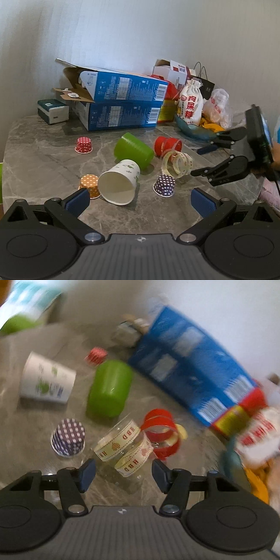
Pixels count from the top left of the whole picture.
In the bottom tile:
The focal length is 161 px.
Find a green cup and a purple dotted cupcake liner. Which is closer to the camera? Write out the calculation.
Green cup: pixel (109, 389), depth ~ 24.6 cm
Purple dotted cupcake liner: pixel (67, 439), depth ~ 19.3 cm
Compare the depths: 19.3 < 24.6
Closer to the camera: purple dotted cupcake liner
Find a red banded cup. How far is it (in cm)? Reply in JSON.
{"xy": [161, 428], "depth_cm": 23.6}
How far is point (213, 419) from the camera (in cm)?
42.6
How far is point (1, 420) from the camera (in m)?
0.187
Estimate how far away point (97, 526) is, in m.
0.047
